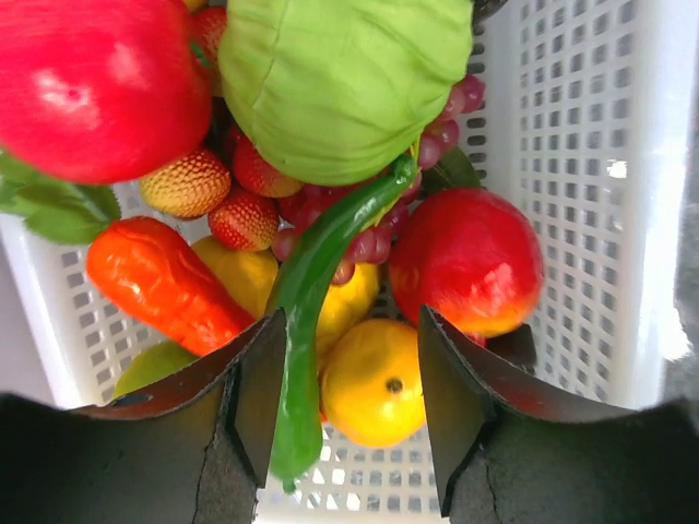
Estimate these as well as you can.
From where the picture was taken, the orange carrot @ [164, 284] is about 18.2cm away.
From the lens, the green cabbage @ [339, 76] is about 12.2cm away.
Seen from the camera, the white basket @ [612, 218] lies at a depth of 16.2cm.
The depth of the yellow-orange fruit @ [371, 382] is 18.6cm.
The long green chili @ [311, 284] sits 16.7cm from the camera.
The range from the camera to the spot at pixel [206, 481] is 6.9cm.
